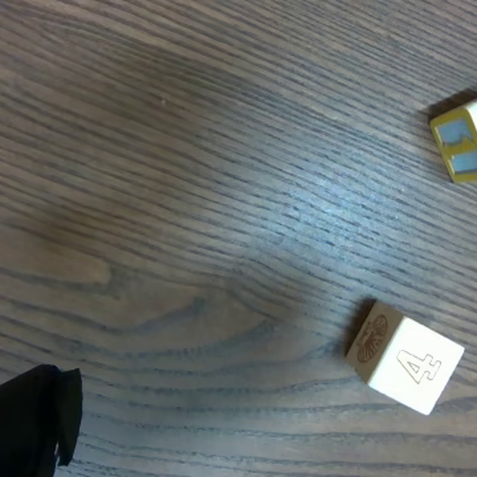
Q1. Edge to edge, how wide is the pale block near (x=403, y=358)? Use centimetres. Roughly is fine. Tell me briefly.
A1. The width across the pale block near (x=403, y=358) works out to 4 centimeters.

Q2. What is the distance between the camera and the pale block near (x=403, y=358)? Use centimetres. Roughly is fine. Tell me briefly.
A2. The pale block near (x=403, y=358) has a depth from the camera of 16 centimeters.

